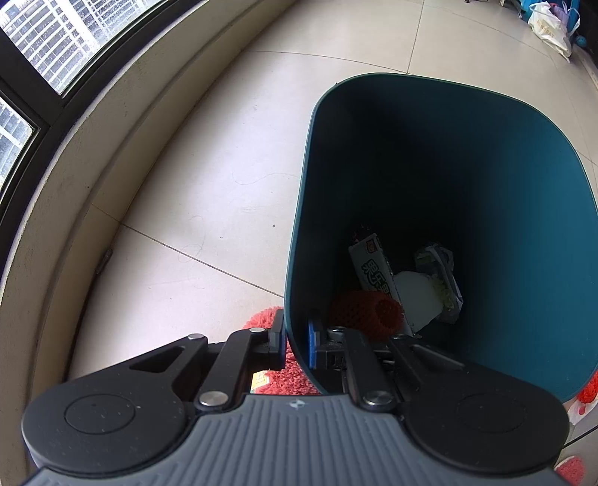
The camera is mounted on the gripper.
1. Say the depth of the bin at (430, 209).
Approx. 27.4 cm.
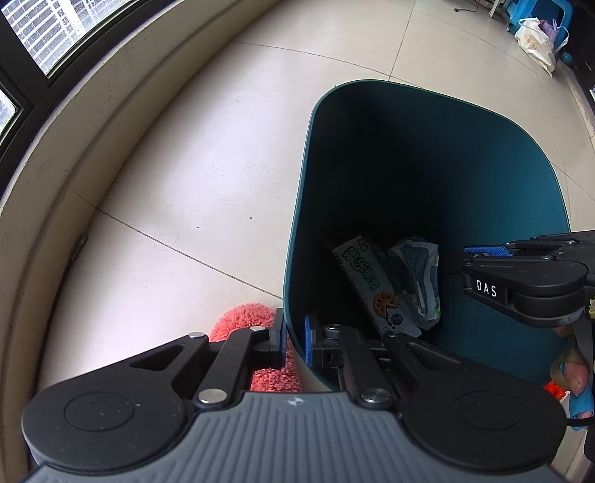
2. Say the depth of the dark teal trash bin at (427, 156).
Approx. 21.9 cm.
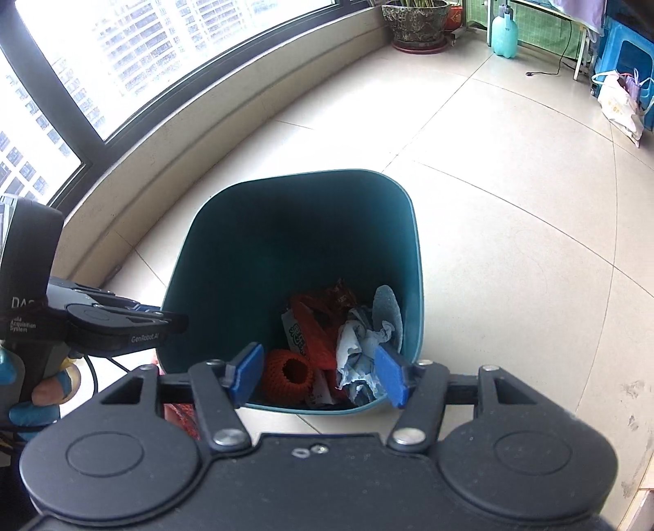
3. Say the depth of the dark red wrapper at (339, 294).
Approx. 42.8 cm.
